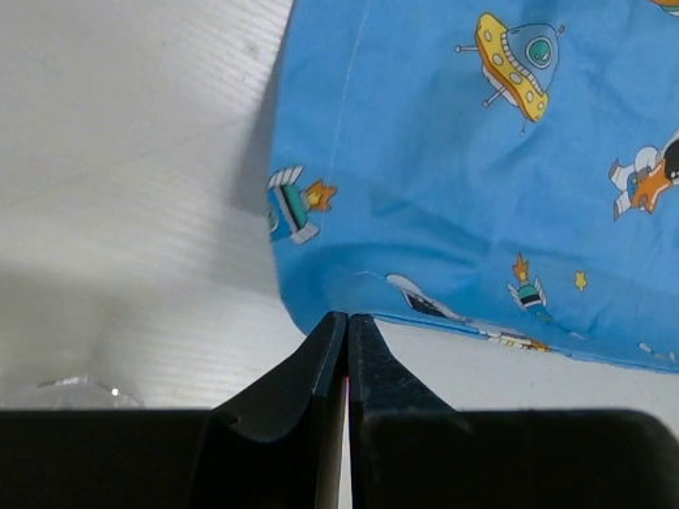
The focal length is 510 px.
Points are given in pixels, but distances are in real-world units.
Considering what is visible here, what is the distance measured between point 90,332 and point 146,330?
0.74 inches

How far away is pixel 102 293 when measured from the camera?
0.186 metres

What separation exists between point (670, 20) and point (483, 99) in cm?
12.9

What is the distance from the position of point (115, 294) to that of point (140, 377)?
0.035 metres

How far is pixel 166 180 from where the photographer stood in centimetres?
18.6

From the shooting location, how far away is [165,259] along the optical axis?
192 millimetres

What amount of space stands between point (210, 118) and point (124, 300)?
73 mm

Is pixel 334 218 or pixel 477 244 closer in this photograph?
pixel 334 218

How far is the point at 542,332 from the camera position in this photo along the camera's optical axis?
0.292m

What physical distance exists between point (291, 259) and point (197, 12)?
0.097 m

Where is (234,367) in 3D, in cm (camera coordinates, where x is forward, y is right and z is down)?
(21.4, -4.4, 4.7)

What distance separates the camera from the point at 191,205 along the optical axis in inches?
7.53

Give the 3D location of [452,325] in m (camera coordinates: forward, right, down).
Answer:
(0.257, 0.058, 0.036)

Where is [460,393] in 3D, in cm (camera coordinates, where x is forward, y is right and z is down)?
(27.8, 6.7, 7.7)

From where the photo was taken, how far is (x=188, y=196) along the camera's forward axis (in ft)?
0.624

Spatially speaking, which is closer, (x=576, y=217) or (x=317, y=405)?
(x=317, y=405)

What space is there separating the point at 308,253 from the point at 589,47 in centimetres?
17.8

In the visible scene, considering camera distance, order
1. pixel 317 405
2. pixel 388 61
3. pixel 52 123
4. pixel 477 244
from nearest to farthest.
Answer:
pixel 317 405, pixel 52 123, pixel 388 61, pixel 477 244

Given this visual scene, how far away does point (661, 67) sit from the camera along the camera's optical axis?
277 mm

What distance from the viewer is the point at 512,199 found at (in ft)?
0.857

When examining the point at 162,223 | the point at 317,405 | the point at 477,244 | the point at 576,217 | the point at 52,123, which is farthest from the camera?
the point at 576,217

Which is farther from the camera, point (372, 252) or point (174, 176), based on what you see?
point (372, 252)

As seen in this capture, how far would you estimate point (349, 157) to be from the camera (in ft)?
0.727
